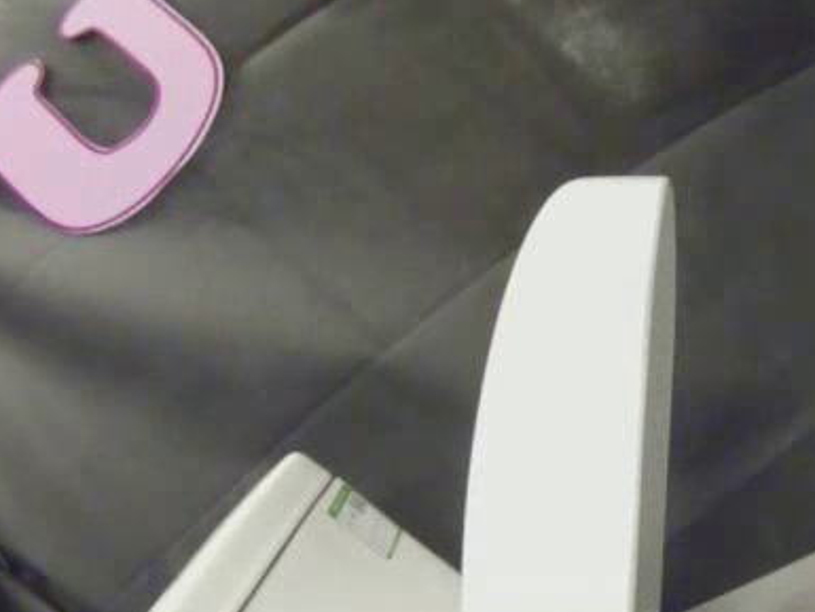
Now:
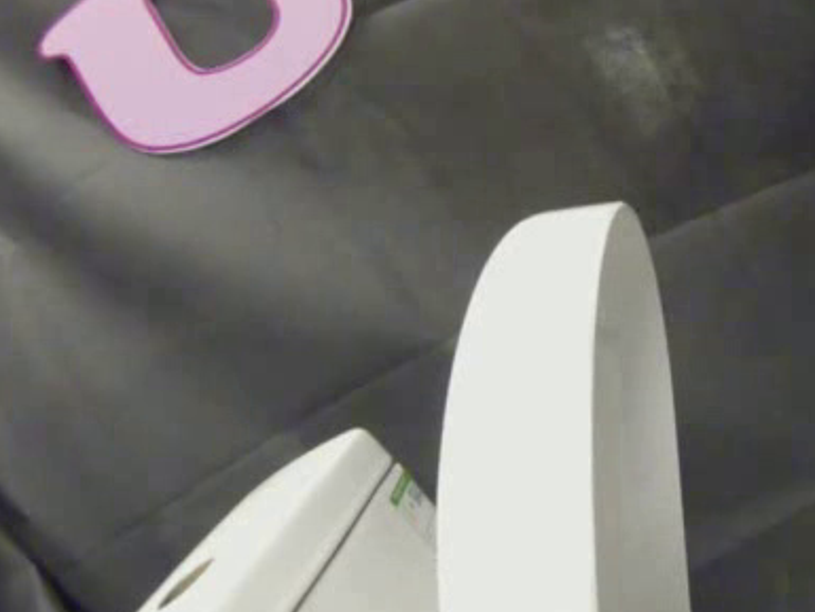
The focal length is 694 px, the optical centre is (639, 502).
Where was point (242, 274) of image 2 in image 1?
[190, 325]
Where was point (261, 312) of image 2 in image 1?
[215, 356]
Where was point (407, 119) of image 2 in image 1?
[302, 153]
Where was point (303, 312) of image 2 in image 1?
[252, 349]
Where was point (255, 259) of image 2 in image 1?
[198, 309]
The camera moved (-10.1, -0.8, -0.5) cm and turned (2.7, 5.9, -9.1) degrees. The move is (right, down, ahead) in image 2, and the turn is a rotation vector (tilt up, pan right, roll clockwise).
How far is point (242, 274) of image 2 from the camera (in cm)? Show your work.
Same point in image 1: (190, 325)
Lens distortion: too large to triangulate
Estimated depth ~ 53.8 cm
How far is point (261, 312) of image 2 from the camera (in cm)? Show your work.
Same point in image 1: (215, 356)
Lens distortion: too large to triangulate
Estimated depth ~ 55.8 cm
